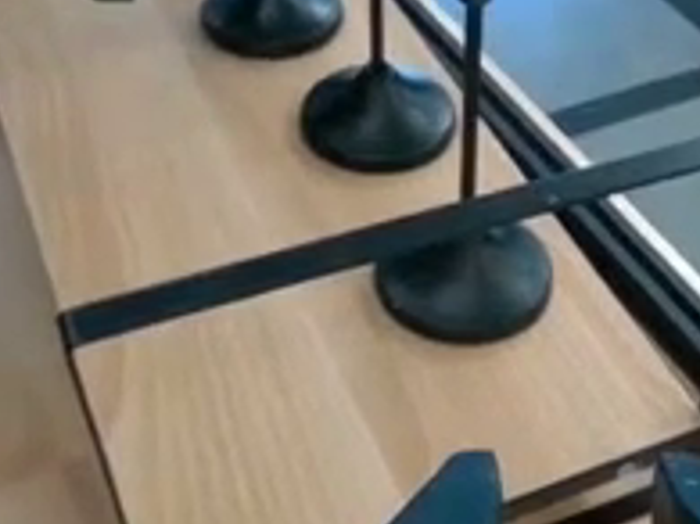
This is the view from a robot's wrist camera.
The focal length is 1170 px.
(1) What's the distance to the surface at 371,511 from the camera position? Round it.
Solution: Roughly 38 centimeters from the viewpoint.
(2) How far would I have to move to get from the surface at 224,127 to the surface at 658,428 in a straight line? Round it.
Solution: About 23 centimeters apart.
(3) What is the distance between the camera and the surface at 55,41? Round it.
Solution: Maybe 57 centimeters.
